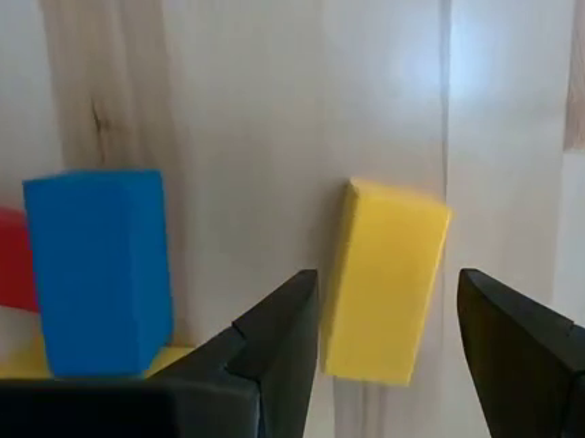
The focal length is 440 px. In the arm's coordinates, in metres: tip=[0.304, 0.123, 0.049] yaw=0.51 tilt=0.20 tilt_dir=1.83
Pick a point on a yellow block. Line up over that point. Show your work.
Yellow block: pixel (385, 280)
Spot straight below the gripper: (378, 265)
Offset right in the picture: about 0.003 m
Offset up in the picture: about -0.005 m
Picture right, in the arm's axes = (cos(yaw), sin(yaw)) = (cos(0.51), sin(0.51)) = (0.873, 0.488)
Picture up, in the arm's axes = (-sin(yaw), cos(yaw)) = (-0.488, 0.873)
Move = offset right * picture right + offset up * picture up = 0.003 * (0.873, 0.488) + (-0.005) * (-0.488, 0.873) = (0.005, -0.003) m
New position = tip + move = (0.304, 0.123) + (0.005, -0.003) = (0.309, 0.120) m
Length of the move = sqrt(0.005^2 + (-0.003)^2) = 0.006 m
Lined up already (within 0.02 m)? 0.006 < 0.02, so yes
